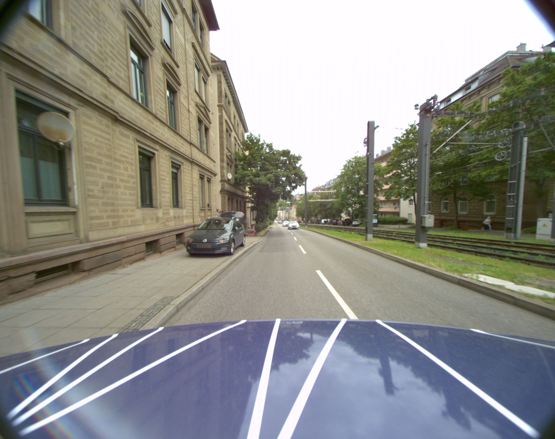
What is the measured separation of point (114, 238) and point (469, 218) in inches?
1327

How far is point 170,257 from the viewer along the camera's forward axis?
8284 millimetres

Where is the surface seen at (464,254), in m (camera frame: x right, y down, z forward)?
(7.69, 1.36, 8.04)

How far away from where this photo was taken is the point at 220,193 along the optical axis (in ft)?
59.3

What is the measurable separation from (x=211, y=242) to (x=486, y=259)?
33.8 feet

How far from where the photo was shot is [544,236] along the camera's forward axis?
10.6 metres

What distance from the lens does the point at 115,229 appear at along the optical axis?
5.68 metres

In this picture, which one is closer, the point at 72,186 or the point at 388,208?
the point at 72,186

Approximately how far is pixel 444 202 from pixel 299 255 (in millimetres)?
29602

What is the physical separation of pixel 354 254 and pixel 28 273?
9.93m

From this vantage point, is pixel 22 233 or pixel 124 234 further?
pixel 124 234

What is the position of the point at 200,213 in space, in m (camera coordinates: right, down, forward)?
(-4.89, -0.53, 12.18)

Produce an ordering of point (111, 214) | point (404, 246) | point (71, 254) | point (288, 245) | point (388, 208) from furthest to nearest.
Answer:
point (388, 208)
point (288, 245)
point (404, 246)
point (111, 214)
point (71, 254)

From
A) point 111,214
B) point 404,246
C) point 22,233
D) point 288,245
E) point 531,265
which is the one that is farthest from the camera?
point 288,245

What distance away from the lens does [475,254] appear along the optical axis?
8.27 meters

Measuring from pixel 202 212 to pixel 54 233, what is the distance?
857cm

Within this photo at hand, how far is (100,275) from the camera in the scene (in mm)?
5092

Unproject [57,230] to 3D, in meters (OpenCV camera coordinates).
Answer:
(-4.80, 0.19, 4.23)

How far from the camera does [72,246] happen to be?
4466 mm

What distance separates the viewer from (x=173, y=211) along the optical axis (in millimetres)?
9404

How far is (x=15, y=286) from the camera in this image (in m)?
3.45

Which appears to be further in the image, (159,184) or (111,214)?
(159,184)

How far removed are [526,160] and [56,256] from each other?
2483 centimetres
